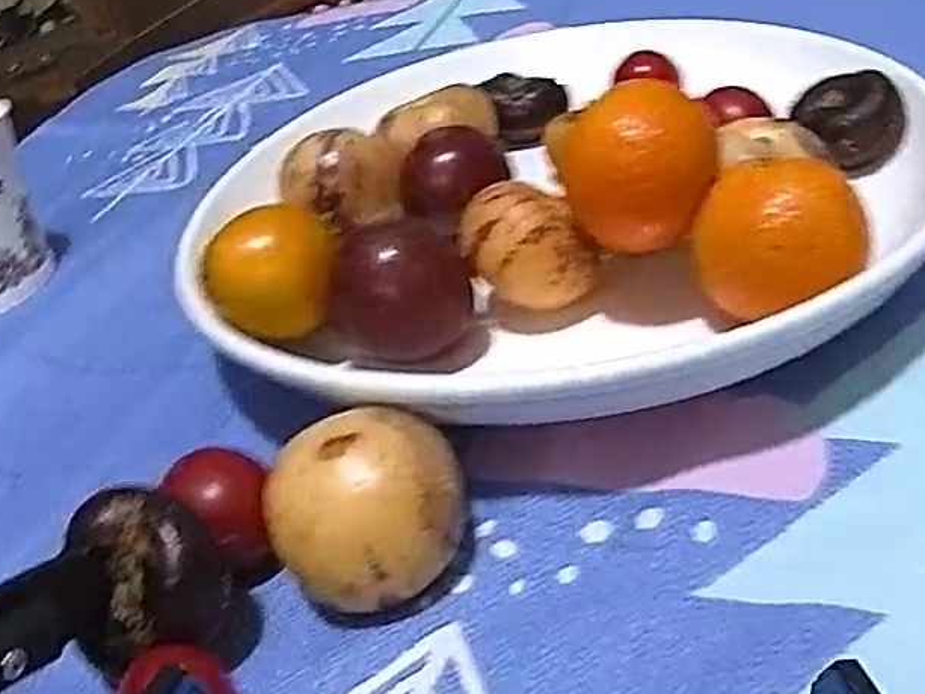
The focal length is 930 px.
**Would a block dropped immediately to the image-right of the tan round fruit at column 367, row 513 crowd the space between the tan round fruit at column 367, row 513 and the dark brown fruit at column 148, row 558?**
No.

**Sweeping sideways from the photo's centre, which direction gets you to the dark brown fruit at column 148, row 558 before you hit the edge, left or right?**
Left.

